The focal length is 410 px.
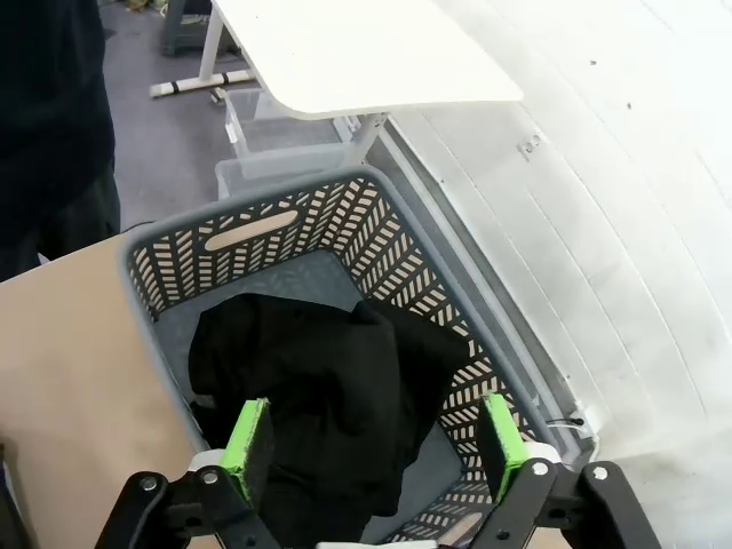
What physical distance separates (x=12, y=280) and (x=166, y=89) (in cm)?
155.6

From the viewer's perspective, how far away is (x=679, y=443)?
1.12m

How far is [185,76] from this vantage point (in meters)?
1.64

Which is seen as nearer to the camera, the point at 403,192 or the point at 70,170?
the point at 70,170

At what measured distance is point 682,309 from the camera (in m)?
1.05

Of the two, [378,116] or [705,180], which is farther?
[705,180]

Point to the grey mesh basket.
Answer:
(396, 259)

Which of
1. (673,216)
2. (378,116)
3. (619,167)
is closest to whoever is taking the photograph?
(378,116)

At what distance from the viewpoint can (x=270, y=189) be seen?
298 millimetres

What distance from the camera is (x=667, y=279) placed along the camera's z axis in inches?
42.29

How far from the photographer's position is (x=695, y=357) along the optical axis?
3.397 feet

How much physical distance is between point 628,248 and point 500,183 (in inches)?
21.97

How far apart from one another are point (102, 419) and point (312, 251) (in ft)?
0.87

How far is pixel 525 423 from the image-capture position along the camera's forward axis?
301 millimetres

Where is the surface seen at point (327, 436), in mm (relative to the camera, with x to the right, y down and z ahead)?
(-19, 82, 202)

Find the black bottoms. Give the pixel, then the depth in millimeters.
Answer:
(321, 367), 215 millimeters

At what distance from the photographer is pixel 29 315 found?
290mm

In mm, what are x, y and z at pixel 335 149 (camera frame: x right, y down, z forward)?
(-118, -505, 1588)

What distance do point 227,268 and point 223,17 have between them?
517 millimetres
